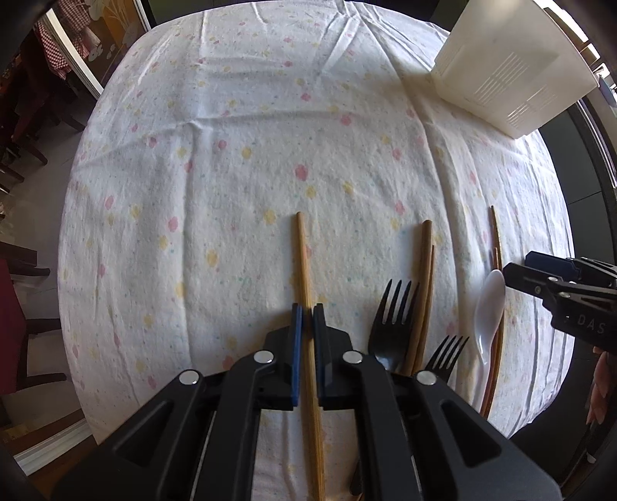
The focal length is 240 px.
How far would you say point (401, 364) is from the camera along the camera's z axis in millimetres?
131

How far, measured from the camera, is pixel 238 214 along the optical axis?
137mm

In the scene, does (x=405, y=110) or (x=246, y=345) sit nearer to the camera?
(x=246, y=345)

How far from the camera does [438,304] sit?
0.456 feet

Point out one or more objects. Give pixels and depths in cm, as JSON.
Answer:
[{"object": "bench", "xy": [239, 127], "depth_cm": 14.6}, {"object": "single light wooden chopstick", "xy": [303, 266], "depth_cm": 13.4}]

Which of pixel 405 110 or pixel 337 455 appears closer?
pixel 337 455

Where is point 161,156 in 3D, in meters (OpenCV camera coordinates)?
(-0.104, -0.070, 0.138)

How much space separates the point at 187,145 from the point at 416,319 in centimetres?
19.4

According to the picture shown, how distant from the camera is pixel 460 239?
0.146m

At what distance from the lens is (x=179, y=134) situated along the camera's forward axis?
142 mm

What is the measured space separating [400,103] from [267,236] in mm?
159

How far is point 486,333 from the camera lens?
0.135 meters

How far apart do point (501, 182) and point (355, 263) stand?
0.573 ft

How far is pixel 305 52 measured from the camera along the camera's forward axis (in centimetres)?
16.5

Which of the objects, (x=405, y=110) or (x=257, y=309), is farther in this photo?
(x=405, y=110)

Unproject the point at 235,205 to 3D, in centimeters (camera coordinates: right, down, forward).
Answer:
(-4.3, -2.9, 13.8)

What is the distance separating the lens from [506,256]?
0.494 ft

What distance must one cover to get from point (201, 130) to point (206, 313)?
0.127m
